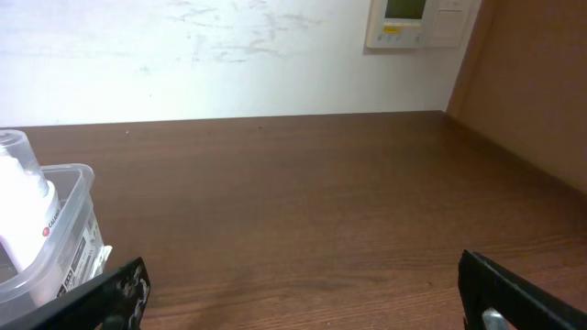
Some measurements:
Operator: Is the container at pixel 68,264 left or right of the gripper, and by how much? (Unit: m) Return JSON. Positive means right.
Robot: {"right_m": -0.159}
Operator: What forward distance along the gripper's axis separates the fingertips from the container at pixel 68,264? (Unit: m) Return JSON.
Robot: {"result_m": 0.088}
